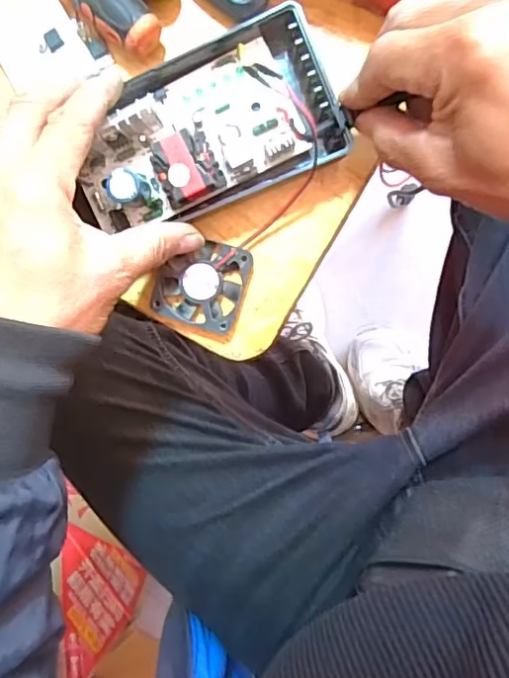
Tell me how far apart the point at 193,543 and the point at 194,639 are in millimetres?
68

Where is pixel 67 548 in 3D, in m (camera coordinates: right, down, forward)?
(-0.205, 0.228, 0.623)

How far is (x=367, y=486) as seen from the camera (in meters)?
0.449

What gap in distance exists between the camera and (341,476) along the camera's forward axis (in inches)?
18.15

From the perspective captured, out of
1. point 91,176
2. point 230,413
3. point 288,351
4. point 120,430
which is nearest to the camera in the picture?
point 91,176

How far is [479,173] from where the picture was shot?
229mm

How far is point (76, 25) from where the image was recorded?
0.306m

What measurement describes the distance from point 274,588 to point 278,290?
24.1 centimetres

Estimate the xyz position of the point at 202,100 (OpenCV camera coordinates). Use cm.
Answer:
(-2.9, -13.2, 30.8)

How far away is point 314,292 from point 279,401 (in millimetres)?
243

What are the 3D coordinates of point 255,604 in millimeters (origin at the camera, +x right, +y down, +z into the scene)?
(-1, 201, 451)

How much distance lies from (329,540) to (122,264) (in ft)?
0.936

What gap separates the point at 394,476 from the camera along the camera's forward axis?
1.456 feet

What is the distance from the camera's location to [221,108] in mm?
311

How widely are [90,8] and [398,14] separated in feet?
0.541

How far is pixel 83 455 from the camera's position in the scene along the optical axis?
434 millimetres

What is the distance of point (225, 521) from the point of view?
44.3 centimetres

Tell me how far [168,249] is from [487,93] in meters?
0.160

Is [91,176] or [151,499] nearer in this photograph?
[91,176]

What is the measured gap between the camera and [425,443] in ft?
1.463

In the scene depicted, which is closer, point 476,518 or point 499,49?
point 499,49

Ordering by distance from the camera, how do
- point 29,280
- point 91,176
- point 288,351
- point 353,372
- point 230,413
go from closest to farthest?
1. point 29,280
2. point 91,176
3. point 230,413
4. point 288,351
5. point 353,372

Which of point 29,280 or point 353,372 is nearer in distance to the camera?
point 29,280
